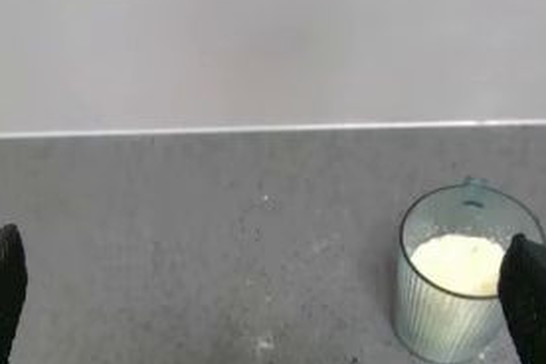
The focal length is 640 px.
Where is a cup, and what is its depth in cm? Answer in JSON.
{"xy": [454, 301], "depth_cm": 38.2}
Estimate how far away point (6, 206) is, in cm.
60.5
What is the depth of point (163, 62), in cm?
56.1
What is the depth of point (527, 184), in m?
0.53
